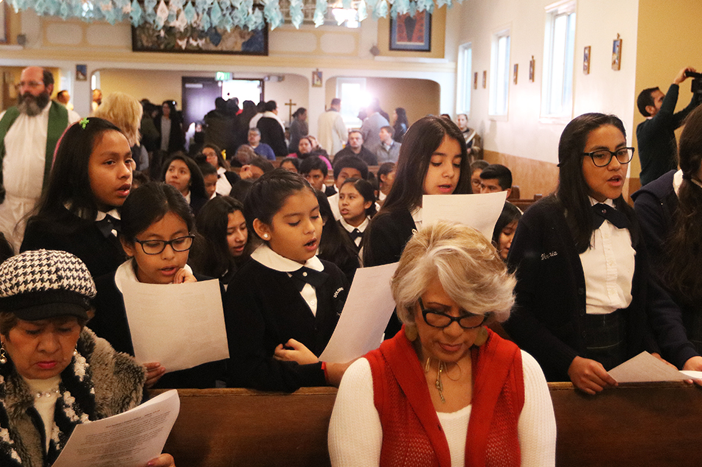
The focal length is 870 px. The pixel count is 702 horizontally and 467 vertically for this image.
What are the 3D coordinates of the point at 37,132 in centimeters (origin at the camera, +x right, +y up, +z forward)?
(-142, 47, 414)

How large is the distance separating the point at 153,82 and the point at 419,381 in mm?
18970

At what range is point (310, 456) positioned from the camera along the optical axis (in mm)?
2184

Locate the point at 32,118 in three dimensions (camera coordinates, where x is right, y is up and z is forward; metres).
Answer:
(-1.45, 0.54, 4.16)

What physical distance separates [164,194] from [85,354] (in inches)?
24.5

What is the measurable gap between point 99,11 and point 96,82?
4.58 m

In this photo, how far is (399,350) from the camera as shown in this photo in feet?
5.97

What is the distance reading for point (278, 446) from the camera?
7.15 ft

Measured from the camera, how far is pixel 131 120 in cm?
431

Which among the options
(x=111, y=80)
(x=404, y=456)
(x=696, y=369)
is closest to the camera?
(x=404, y=456)

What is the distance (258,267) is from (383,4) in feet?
27.2

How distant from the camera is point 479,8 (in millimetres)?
13822

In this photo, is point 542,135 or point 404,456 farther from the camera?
point 542,135

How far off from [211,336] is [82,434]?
2.04ft

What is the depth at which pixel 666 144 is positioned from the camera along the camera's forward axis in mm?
5525

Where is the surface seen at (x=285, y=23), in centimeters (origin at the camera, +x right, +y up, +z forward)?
(-121, 391, 1607)

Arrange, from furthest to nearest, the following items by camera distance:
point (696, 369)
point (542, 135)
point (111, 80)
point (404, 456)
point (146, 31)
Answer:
point (111, 80)
point (146, 31)
point (542, 135)
point (696, 369)
point (404, 456)

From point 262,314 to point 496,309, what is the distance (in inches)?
29.6

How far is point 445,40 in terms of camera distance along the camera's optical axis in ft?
52.5

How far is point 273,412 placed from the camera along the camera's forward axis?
217 centimetres

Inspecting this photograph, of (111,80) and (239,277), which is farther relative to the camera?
(111,80)

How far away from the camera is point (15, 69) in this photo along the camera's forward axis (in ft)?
54.5

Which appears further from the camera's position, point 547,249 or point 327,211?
point 327,211
